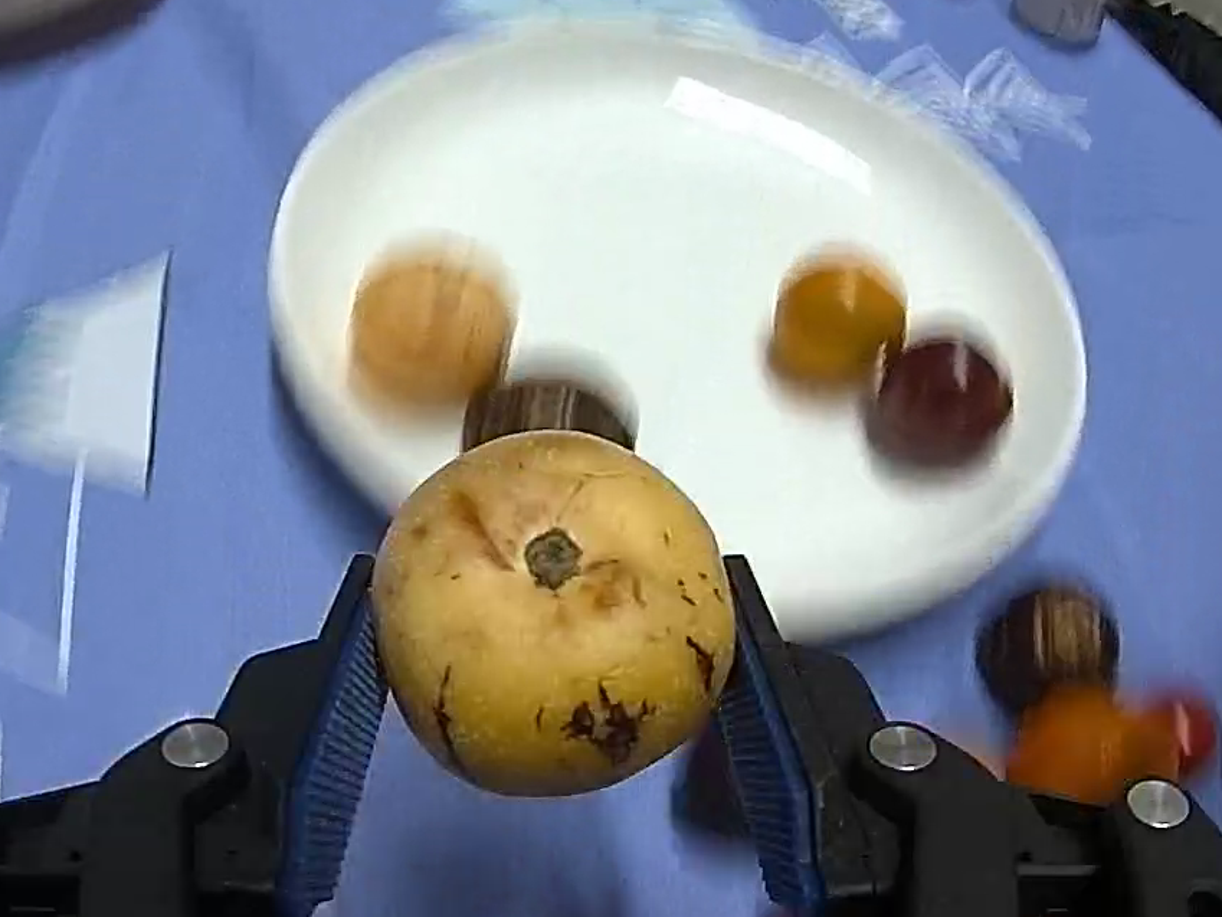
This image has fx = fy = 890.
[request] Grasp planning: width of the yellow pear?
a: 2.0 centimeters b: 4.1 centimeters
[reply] b
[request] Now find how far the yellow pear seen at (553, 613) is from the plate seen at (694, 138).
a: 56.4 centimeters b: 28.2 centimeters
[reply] b
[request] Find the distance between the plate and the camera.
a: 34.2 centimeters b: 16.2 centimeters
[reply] a
